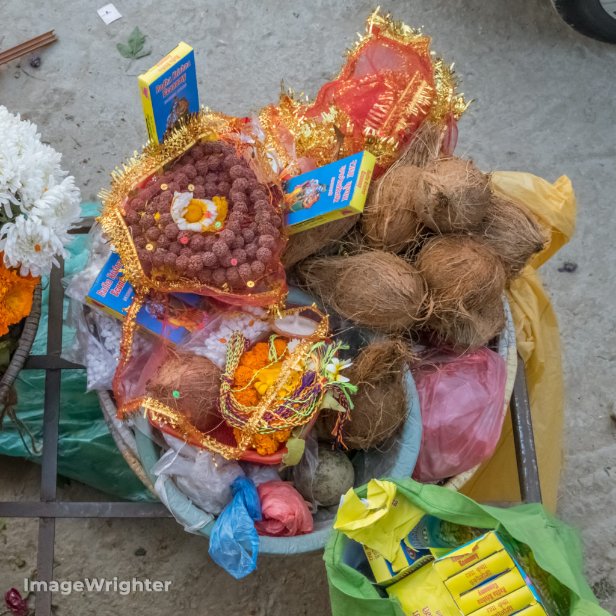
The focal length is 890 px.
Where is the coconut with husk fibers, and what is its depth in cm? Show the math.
Location: (368, 288)
Endpoints: (297, 267), (425, 305)
Span in pixels = sqrt((425 - 297)^2 + (305 - 267)^2) = 134 px
True span ≈ 13.9 cm
Distance = focal length * true span / span in pixels = 890 * 13.9 / 134 = 92.3 cm
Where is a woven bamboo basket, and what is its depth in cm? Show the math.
Location: (323, 533)
Endpoints: (142, 477), (505, 409)
Span in pixels = sqrt((505 - 142)^2 + (477 - 409)^2) = 369 px
True span ≈ 39.5 cm
Distance = focal length * true span / span in pixels = 890 * 39.5 / 369 = 95.3 cm
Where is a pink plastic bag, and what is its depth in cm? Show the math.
Location: (458, 411)
Endpoints: (442, 479), (473, 351)
Span in pixels = sqrt((473 - 442)^2 + (479 - 351)^2) = 132 px
True span ≈ 14.3 cm
Distance = focal length * true span / span in pixels = 890 * 14.3 / 132 = 96.4 cm
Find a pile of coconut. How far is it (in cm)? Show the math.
Location: (415, 271)
Endpoints: (322, 426), (480, 172)
Span in pixels = sqrt((480 - 322)^2 + (426 - 172)^2) = 299 px
True span ≈ 31.4 cm
Distance = focal length * true span / span in pixels = 890 * 31.4 / 299 = 93.5 cm
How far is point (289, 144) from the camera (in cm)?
96.3
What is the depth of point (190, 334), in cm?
93.1
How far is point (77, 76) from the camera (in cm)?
137.3
